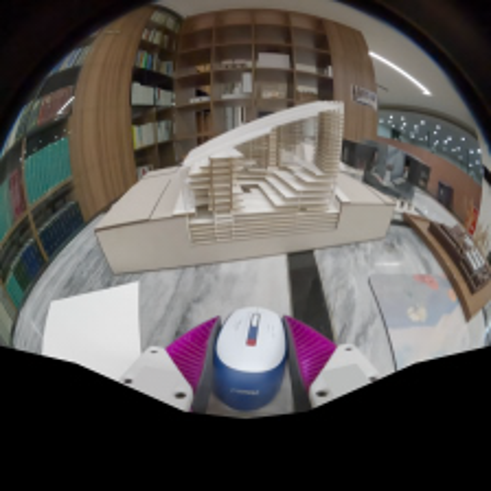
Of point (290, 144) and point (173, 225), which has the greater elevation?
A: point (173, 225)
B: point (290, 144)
B
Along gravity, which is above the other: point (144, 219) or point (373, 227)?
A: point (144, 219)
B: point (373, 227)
A
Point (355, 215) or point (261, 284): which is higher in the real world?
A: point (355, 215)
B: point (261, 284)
A
